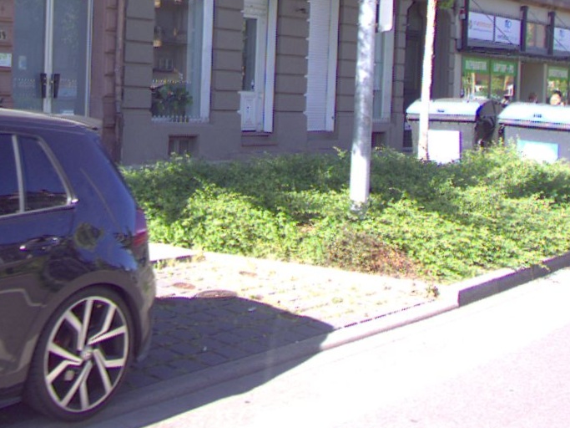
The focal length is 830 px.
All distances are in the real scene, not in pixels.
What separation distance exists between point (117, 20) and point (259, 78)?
4.61 meters

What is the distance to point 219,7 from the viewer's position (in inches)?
621

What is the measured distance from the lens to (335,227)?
792 cm

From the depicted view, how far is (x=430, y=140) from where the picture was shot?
13343 mm

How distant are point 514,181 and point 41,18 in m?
7.24

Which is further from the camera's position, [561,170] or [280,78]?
[280,78]

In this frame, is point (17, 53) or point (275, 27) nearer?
point (17, 53)

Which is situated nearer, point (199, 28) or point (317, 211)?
point (317, 211)

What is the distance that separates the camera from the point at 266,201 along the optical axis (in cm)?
837

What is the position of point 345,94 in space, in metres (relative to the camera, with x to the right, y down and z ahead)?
(1.32, -2.60, 19.32)

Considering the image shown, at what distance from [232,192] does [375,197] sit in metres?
1.37

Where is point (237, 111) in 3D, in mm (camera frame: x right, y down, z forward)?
(-914, -1908, 16359)

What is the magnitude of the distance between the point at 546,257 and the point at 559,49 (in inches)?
836

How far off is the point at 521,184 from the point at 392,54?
1105 cm

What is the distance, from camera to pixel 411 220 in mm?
8032

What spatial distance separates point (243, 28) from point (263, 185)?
26.8 feet

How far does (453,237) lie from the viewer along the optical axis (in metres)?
8.07

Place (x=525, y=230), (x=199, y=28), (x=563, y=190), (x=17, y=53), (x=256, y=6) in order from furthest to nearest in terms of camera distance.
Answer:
(x=256, y=6) → (x=199, y=28) → (x=17, y=53) → (x=563, y=190) → (x=525, y=230)

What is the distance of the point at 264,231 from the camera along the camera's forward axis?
8122 mm

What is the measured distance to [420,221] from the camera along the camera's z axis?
8185 mm

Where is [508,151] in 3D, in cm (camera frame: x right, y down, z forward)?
(306, -90, 1282)

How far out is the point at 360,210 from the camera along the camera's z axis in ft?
26.4

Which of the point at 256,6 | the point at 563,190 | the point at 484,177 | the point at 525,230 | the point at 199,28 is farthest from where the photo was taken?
the point at 256,6
